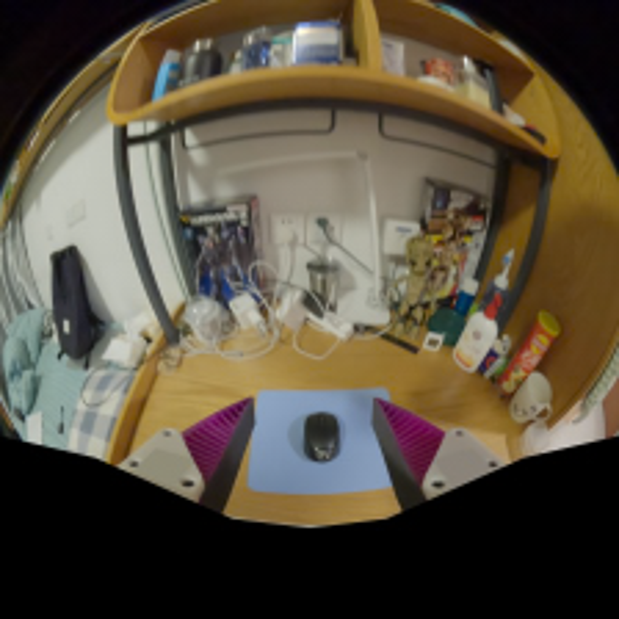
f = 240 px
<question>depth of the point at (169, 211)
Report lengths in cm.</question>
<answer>51.0 centimeters</answer>
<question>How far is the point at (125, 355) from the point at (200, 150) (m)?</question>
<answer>0.628 meters</answer>
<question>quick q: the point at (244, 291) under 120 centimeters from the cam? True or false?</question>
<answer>true</answer>
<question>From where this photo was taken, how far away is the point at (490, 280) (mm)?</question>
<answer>573 millimeters</answer>
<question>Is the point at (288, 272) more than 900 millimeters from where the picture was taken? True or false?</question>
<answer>false</answer>
